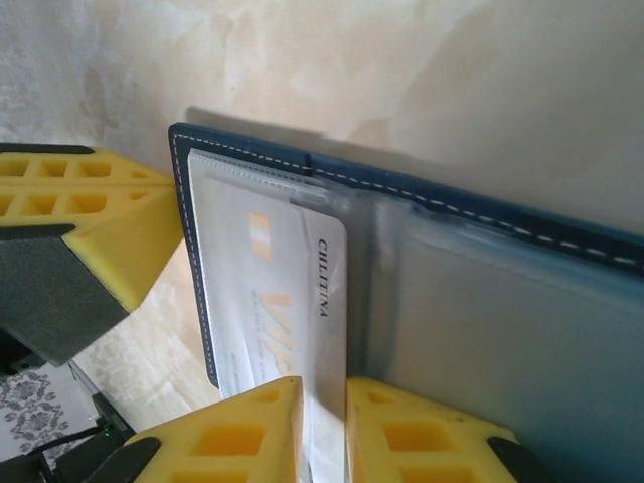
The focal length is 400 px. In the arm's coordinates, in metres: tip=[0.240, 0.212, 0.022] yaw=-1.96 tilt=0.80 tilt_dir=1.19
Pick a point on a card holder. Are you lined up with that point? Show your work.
Card holder: at (497, 309)
Going straight down, the gripper lands at: (338, 385)
Offset right in the image ≈ 0.029 m
Offset up in the image ≈ 0.031 m
Image right, in the arm's axes = (cos(yaw), sin(yaw)) = (cos(-1.96), sin(-1.96)) = (-0.379, -0.925)
Image up, in the arm's axes = (-sin(yaw), cos(yaw)) = (0.925, -0.379)
Move = offset right * image right + offset up * image up = 0.029 * (-0.379, -0.925) + 0.031 * (0.925, -0.379) = (0.018, -0.039) m
Target = tip + move = (0.240, 0.212) + (0.018, -0.039) = (0.258, 0.173) m
Distance to move = sqrt(0.018^2 + (-0.039)^2) = 0.043 m
Lined up (within 0.02 m)? 0.043 >= 0.02, so no
